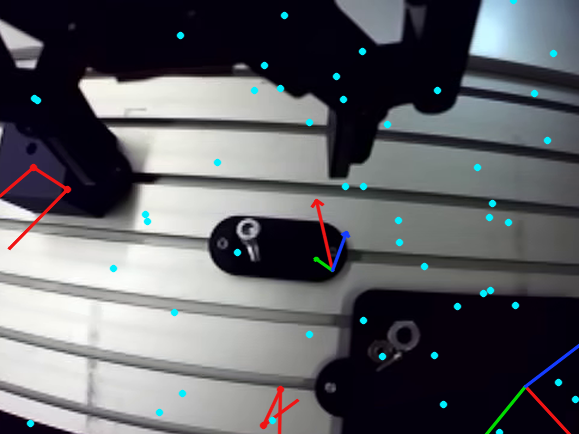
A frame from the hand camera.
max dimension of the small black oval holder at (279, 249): 10.7 centimeters
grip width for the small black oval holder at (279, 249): 4.4 centimeters
